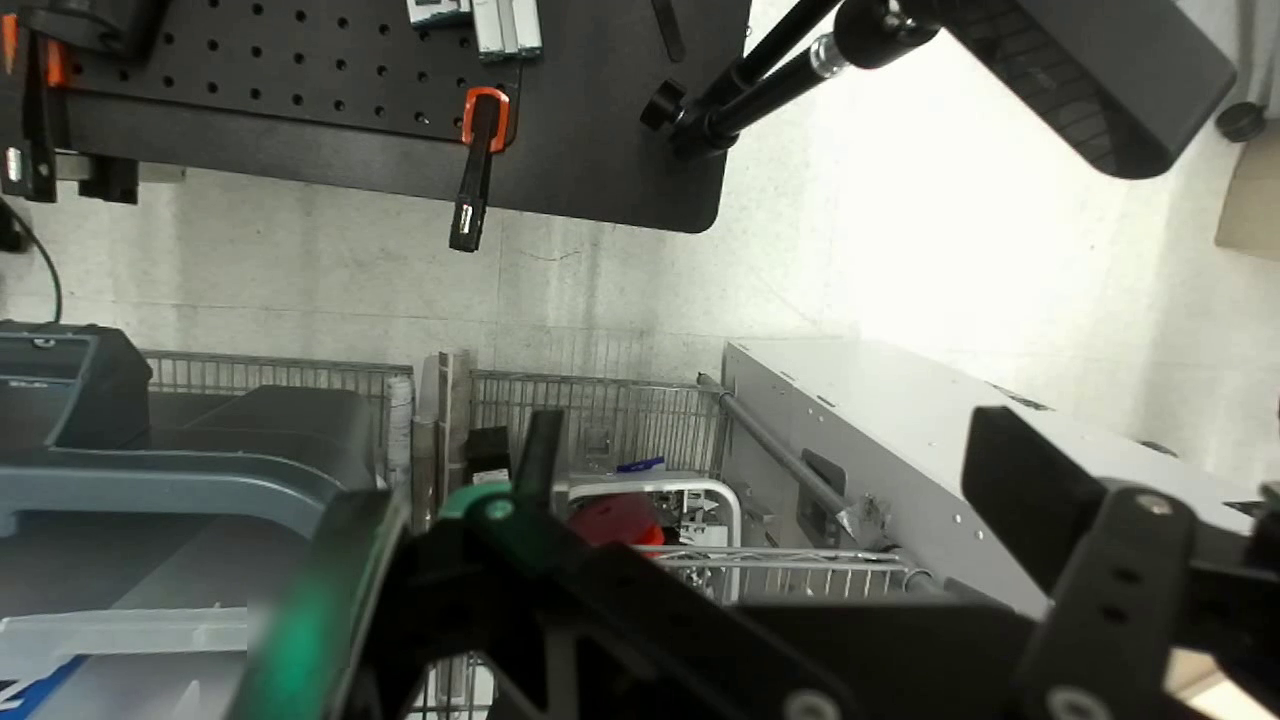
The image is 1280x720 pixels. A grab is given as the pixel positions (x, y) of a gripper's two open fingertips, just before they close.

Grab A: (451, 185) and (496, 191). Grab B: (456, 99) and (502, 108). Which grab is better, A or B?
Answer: A

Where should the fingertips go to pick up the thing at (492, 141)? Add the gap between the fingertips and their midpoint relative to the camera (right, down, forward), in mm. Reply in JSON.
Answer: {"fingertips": [[451, 164], [505, 174]], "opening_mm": 36, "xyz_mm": [-109, -131, 502]}

